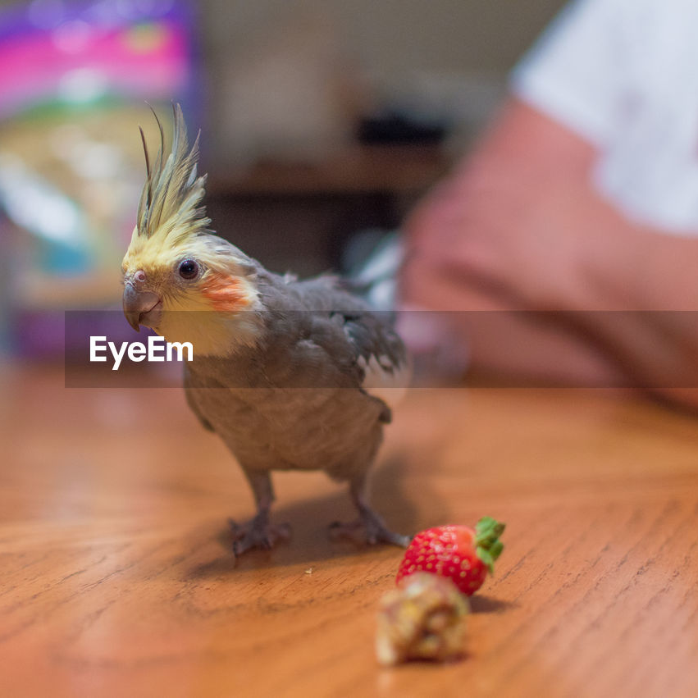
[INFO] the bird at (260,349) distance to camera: 35 centimetres
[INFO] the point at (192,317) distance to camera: 35 centimetres
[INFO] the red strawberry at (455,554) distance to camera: 33 centimetres
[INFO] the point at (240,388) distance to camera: 36 centimetres
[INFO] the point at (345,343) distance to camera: 38 centimetres
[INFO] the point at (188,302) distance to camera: 34 centimetres
